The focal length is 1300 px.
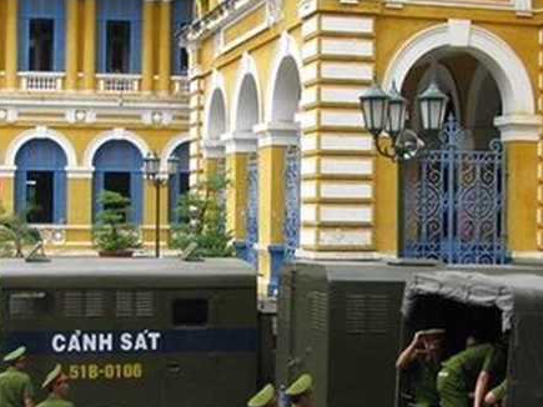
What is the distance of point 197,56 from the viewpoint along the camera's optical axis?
2936cm

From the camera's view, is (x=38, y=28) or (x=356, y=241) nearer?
(x=356, y=241)

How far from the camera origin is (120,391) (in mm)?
14742

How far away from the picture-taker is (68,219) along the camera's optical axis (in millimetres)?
41615

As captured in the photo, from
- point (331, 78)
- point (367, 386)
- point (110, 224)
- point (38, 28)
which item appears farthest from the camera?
point (38, 28)

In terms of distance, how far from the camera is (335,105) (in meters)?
18.9

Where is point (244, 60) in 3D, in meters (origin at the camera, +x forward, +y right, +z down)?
(24.16, -0.51, -2.63)

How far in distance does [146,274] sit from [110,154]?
2754 cm

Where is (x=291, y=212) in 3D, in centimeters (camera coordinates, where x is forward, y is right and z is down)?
(2167, 33, 16)

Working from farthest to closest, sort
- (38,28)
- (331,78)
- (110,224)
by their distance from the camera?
(38,28)
(110,224)
(331,78)

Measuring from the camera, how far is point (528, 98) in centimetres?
2005

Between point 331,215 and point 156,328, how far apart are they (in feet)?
15.9

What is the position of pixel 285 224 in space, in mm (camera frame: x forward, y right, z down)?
(22008, 232, 350)

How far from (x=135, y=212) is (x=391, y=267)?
95.2 feet

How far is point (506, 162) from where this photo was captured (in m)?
20.3

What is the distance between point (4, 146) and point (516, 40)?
24.4m

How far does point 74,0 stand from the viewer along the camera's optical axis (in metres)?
41.9

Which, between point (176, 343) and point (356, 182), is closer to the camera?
point (176, 343)

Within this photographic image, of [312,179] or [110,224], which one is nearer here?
[312,179]

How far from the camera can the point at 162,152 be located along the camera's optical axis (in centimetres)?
4208

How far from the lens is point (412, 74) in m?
23.7

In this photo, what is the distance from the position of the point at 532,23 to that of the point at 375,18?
2646 mm

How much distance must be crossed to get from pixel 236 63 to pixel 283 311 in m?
11.7
